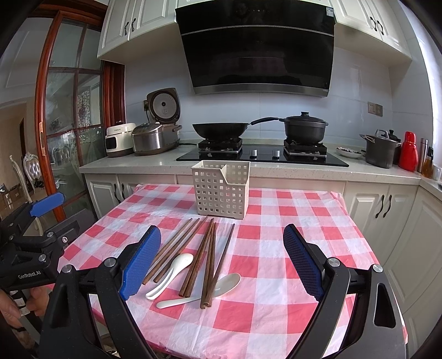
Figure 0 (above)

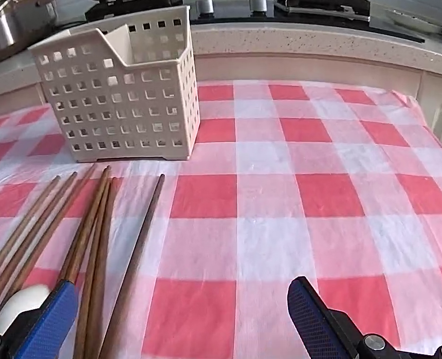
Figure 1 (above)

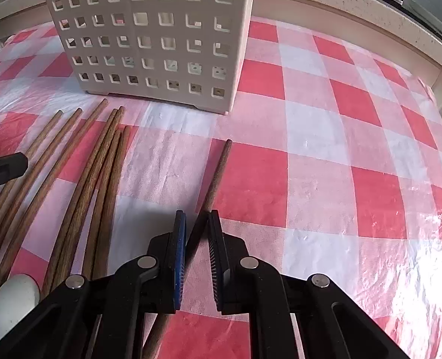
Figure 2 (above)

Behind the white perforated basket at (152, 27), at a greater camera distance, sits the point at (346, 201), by 1.3 inches.
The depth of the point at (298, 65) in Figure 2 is 8.8 inches.
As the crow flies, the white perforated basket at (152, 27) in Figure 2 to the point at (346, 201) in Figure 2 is 6.8 inches.
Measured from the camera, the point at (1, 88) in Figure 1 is 17.4 inches away.
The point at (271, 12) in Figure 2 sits 10.8 inches from the camera.
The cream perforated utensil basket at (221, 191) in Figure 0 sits 17.7 inches from the camera.
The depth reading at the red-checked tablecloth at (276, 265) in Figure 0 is 11.9 inches.
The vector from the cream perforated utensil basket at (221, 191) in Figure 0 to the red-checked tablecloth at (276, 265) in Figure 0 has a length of 9.2 inches.
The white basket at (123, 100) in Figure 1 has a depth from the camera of 10.1 inches.
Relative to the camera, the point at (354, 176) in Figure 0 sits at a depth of 21.5 inches.
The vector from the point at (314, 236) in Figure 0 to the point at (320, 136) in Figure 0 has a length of 22.7 inches.
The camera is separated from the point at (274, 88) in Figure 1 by 17.4 inches.
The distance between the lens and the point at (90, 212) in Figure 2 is 5.0 inches.
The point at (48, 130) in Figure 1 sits 15.6 inches from the camera.
